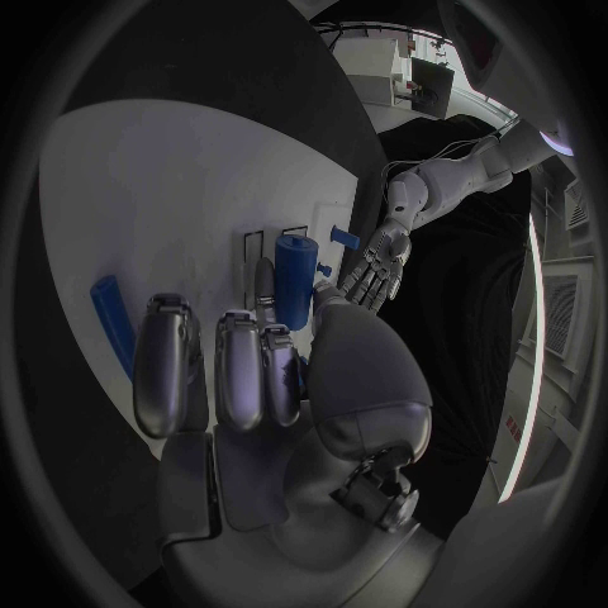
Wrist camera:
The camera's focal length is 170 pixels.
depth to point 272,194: 0.135 meters
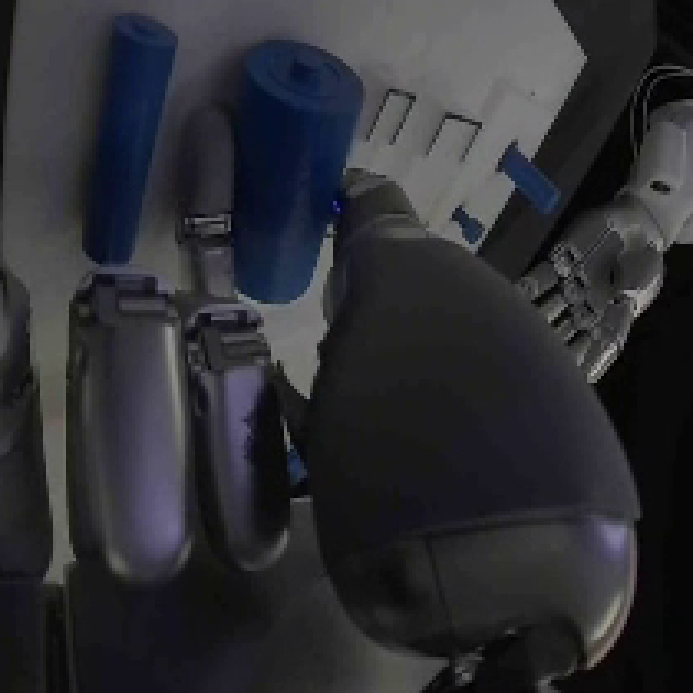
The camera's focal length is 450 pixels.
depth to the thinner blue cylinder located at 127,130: 0.081 meters
